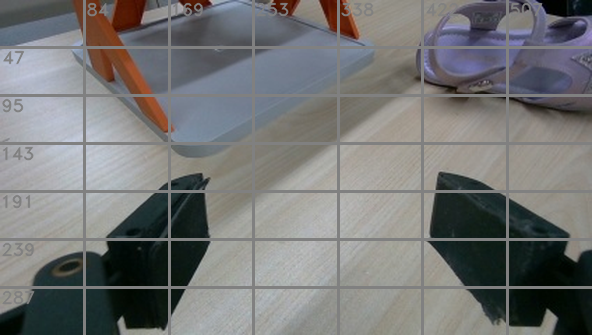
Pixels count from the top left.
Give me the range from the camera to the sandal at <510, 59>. 25.7 cm
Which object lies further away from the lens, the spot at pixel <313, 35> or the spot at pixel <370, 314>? The spot at pixel <313, 35>
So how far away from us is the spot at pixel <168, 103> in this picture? 25.5 cm
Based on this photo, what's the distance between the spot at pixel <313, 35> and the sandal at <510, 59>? 19.9 cm
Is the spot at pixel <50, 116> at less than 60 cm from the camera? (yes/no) Yes
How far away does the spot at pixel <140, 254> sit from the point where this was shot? 6.4 cm
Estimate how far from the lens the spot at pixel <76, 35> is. 38.0 cm
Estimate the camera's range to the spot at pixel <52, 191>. 19.4 cm
